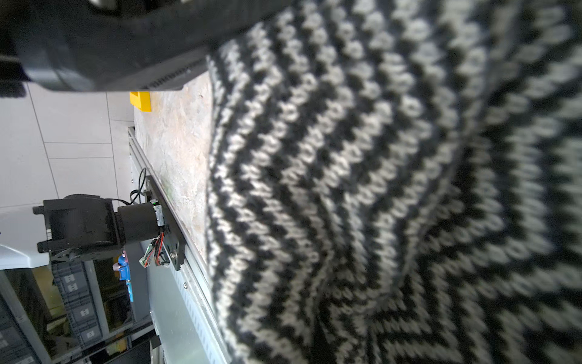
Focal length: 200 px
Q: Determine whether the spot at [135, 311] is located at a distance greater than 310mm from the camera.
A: Yes.
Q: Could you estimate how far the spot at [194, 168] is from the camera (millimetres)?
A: Looks like 264mm.
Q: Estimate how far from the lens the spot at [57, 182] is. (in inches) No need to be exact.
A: Estimated at 21in.
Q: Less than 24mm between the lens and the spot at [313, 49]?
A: No.
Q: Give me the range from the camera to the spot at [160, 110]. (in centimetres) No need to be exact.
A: Depth: 34cm.
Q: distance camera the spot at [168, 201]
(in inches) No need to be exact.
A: The depth is 14in.
